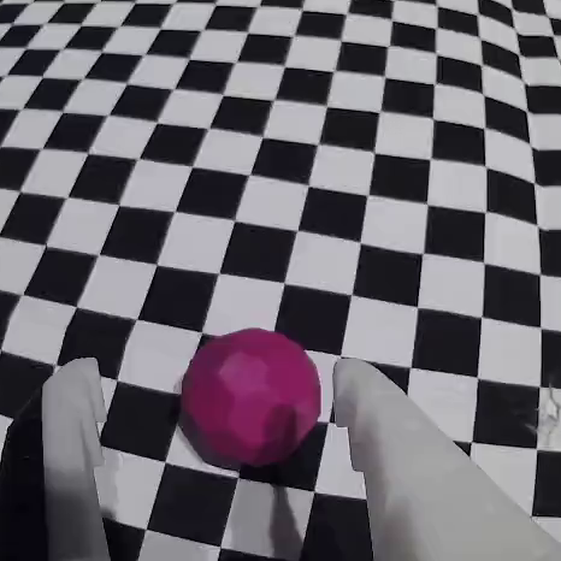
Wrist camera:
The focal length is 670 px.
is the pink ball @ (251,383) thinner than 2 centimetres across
no
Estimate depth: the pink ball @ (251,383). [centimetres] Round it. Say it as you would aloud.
fifteen centimetres
